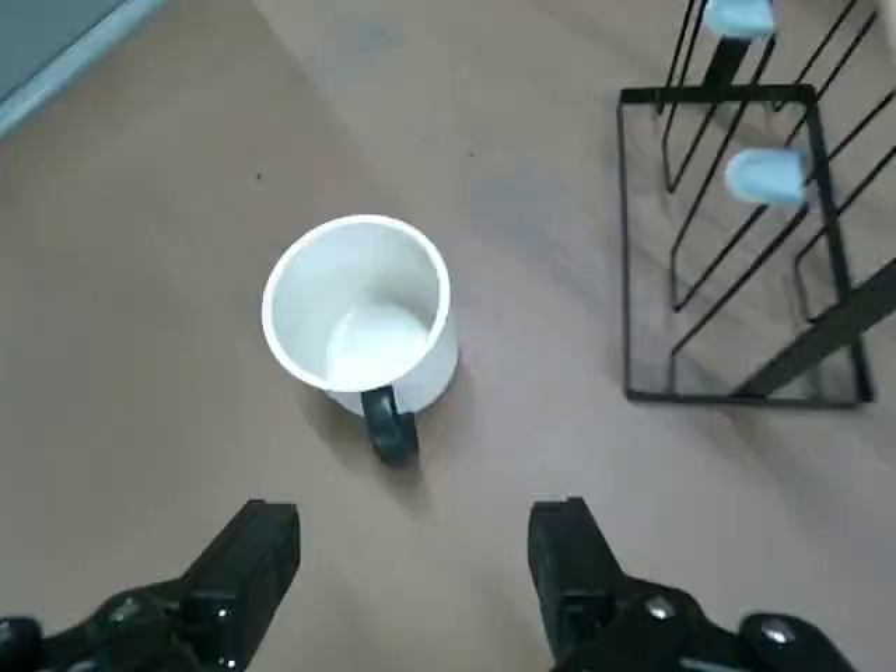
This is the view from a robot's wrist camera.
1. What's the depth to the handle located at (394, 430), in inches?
10.3 in
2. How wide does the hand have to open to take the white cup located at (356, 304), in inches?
4.6 in
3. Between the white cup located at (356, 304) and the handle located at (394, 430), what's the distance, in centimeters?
11.5 cm
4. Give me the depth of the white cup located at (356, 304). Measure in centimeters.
34.9 cm
